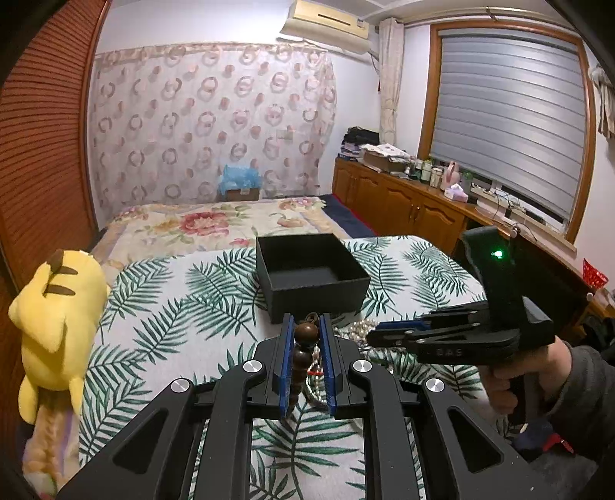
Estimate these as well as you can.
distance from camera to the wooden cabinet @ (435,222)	1.389 metres
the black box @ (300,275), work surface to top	0.057 metres
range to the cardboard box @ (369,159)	1.875 metres
